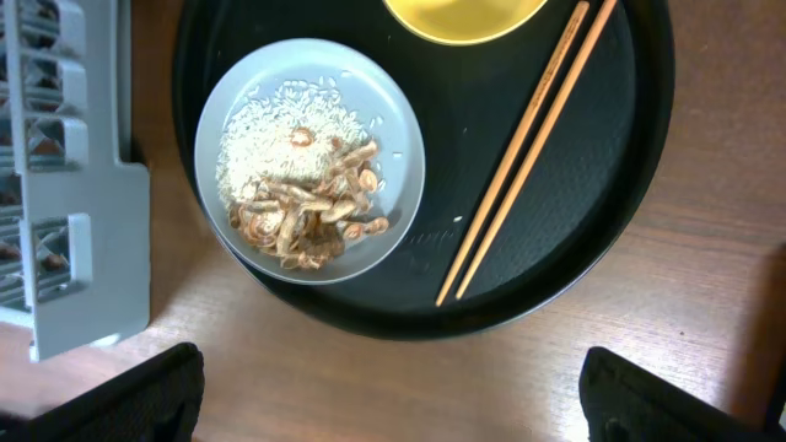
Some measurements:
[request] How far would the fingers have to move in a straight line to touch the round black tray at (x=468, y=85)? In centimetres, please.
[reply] The fingertips are 24.9 cm from the round black tray at (x=468, y=85).
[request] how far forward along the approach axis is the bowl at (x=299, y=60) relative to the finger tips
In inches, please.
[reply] Approx. 10.0 in.
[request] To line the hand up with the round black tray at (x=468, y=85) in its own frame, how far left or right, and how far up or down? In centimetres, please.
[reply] The alignment correction needed for the round black tray at (x=468, y=85) in the end effector's frame is 5.7 cm right and 3.9 cm up.
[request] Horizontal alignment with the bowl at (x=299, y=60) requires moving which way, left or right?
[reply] left
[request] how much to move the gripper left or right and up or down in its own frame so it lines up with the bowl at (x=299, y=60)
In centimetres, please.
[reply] To line the gripper up with the bowl at (x=299, y=60) in its own frame, it should move 7.1 cm left and 5.6 cm up.
